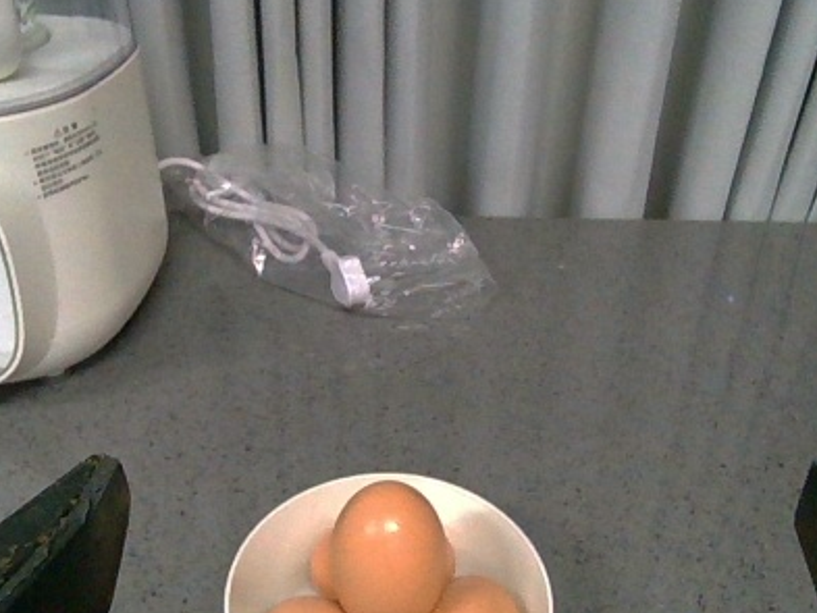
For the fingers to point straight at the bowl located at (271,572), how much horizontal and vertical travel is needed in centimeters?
5.2cm to the left, 18.5cm down
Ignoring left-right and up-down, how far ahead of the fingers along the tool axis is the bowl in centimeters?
14.9cm
